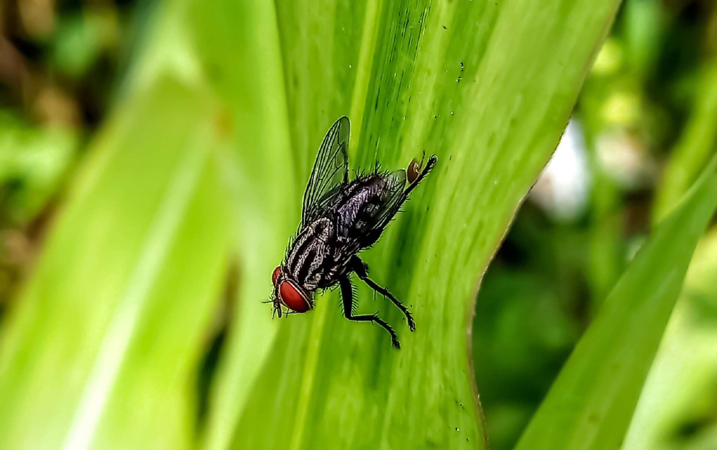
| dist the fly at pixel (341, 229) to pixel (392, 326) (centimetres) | 1.0 |
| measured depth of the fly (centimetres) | 4.3 |
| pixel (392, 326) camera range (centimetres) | 3.5 |
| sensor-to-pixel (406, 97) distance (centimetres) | 3.2 |
